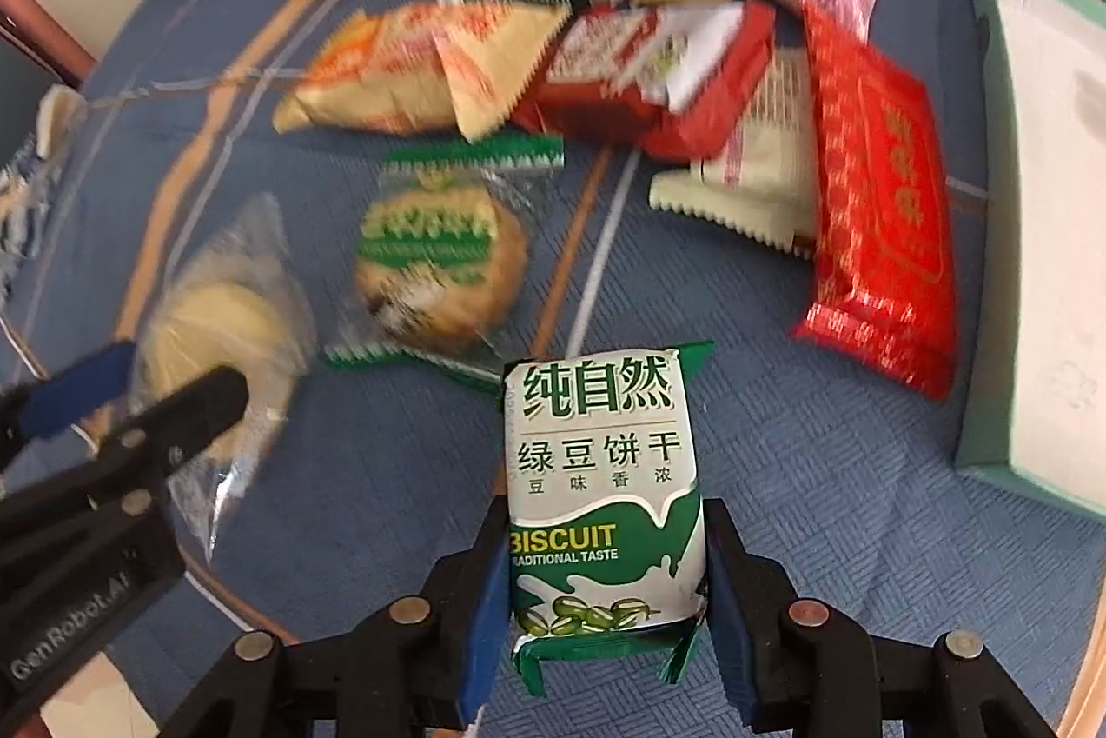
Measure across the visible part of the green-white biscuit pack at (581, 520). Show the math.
Actual size ≈ 3.9 cm
Endpoints: (508, 522), (703, 518)
Size in pixels = √((703 - 508)² + (522 - 518)²) = 195 px
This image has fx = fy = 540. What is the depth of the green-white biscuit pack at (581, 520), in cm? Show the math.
Distance = focal length × actual size / size in pixels = 540 × 3.9 / 195 = 10.8 cm
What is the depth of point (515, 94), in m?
0.153
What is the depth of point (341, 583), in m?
0.142
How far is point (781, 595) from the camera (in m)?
0.081
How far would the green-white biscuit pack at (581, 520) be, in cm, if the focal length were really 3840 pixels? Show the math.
Distance = focal length × actual size / size in pixels = 3840 × 3.9 / 195 = 76.8 cm
